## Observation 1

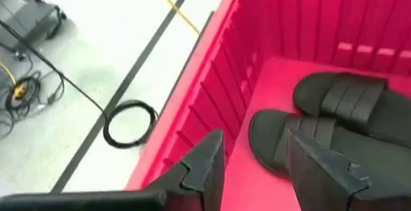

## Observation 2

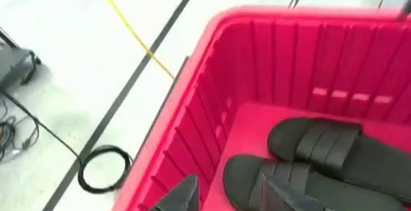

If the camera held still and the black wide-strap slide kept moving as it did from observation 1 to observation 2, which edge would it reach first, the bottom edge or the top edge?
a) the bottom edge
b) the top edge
a
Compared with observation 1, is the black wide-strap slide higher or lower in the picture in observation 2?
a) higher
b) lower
b
